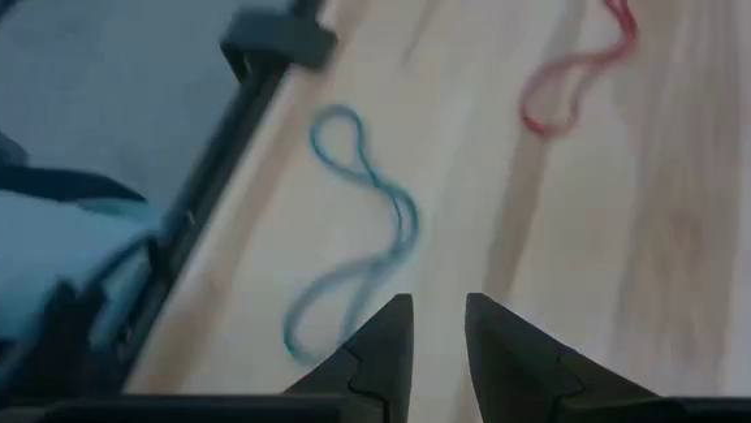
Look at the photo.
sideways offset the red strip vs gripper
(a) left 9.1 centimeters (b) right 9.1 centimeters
(b) right 9.1 centimeters

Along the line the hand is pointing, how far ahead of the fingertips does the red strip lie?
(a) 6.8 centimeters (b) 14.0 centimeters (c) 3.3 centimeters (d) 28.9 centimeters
(b) 14.0 centimeters

